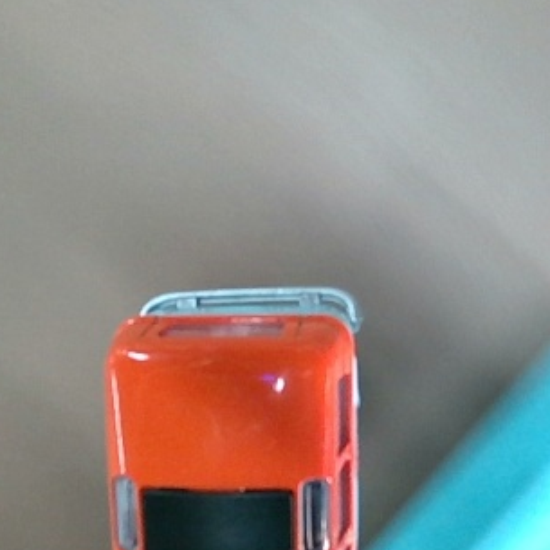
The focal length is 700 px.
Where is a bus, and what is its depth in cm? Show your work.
Position in the image: (233, 395)
Edges: (112, 533), (356, 533)
Span in pixels = 356 − 112 = 244 px
Actual span ≈ 4.5 cm
Distance from the camera = focal length × actual span / span in pixels = 700 × 4.5 / 244 = 12.9 cm
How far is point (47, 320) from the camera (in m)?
0.324
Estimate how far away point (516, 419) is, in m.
0.300
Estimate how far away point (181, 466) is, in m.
0.121
